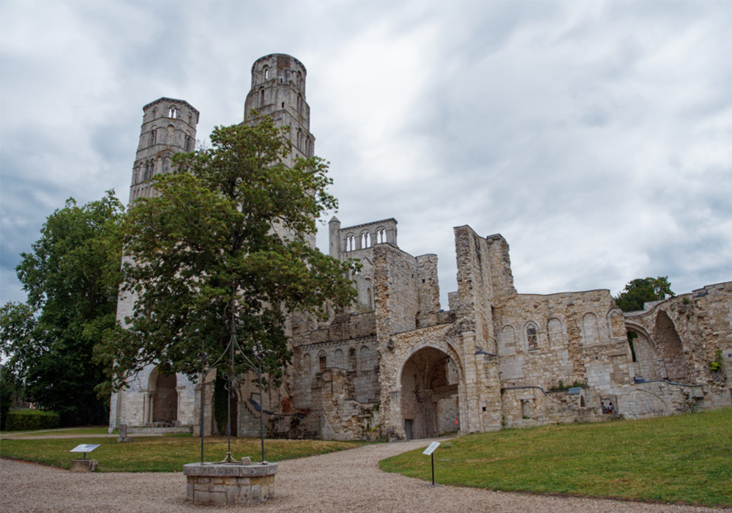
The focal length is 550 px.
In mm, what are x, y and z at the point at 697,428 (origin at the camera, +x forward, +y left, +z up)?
(12625, -7624, -3943)

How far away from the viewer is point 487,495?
29.7ft

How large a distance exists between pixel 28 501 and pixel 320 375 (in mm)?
16912

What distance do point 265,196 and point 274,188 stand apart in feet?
2.33

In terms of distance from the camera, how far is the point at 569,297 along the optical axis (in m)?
26.0

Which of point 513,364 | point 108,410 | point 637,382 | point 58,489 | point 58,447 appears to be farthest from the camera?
point 108,410

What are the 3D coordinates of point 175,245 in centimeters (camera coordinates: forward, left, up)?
(2072, 719, 40)

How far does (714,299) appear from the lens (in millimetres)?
22625

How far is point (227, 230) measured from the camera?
20250mm

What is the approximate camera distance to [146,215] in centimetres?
1989

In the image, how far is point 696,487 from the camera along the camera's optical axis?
792 centimetres

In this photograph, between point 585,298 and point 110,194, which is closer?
point 585,298

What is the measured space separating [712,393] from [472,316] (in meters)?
9.66

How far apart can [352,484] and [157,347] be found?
11.7 m

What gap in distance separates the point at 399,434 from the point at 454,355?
422 centimetres

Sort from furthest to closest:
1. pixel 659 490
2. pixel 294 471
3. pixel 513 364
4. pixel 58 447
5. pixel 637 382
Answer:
1. pixel 513 364
2. pixel 637 382
3. pixel 58 447
4. pixel 294 471
5. pixel 659 490

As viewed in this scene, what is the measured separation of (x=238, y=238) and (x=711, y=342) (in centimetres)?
1962

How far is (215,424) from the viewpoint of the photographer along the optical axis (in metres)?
23.3

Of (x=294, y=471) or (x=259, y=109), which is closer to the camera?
(x=294, y=471)

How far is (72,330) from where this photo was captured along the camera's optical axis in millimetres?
33469

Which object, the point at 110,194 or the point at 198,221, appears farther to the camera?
the point at 110,194

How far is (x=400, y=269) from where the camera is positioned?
29203 mm

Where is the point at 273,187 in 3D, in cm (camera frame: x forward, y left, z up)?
(2188, 369, 272)
